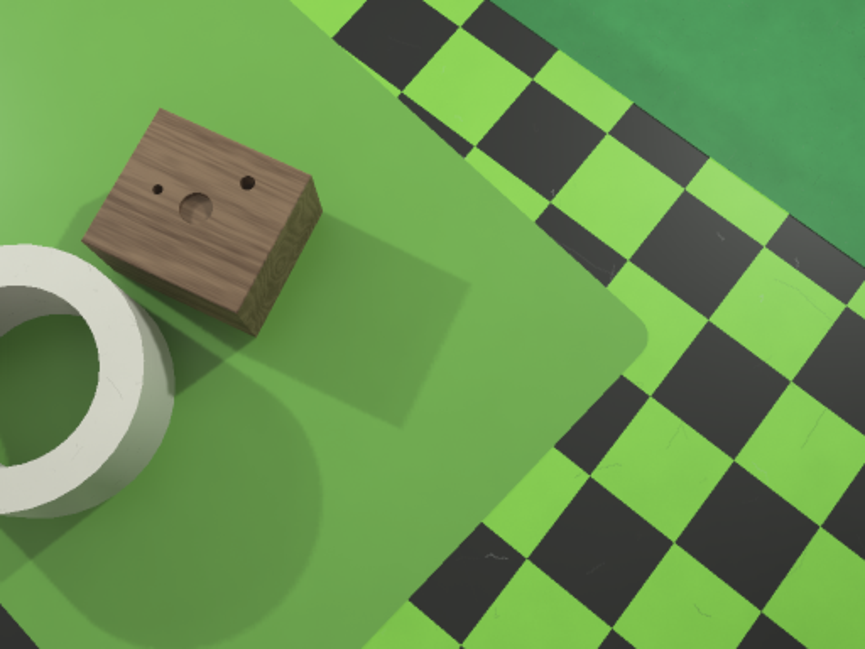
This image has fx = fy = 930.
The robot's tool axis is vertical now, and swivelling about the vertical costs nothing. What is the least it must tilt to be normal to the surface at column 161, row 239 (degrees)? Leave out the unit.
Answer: 0
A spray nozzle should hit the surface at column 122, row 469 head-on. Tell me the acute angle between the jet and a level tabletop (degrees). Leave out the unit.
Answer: 0
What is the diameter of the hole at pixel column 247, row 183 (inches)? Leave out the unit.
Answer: 0.3
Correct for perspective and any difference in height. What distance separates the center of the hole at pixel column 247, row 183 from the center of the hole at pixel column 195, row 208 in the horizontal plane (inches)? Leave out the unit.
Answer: 1.0
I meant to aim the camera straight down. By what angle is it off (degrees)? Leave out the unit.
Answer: 14
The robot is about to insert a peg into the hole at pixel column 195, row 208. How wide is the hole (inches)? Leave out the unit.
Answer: 0.6
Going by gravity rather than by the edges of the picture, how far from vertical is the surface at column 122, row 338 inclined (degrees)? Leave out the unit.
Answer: 90
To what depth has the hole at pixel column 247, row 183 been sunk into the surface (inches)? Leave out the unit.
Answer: 0.3
